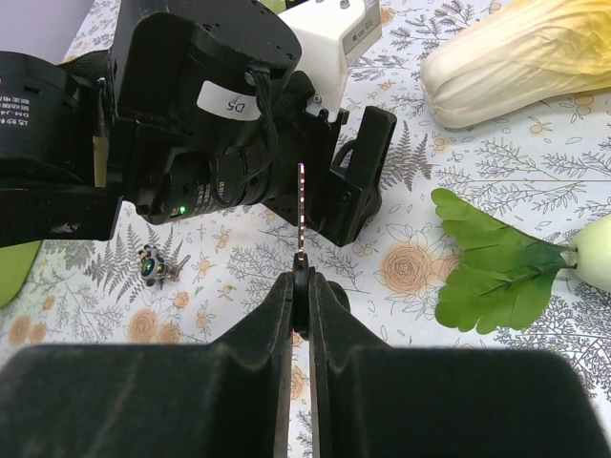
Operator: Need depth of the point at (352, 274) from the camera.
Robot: 13.2 in
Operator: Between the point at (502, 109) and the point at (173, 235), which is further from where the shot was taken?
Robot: The point at (173, 235)
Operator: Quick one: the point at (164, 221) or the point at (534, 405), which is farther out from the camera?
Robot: The point at (164, 221)
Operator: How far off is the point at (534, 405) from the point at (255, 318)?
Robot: 2.9 in
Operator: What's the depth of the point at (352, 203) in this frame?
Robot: 10.3 in
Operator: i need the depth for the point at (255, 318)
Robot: 3.8 in
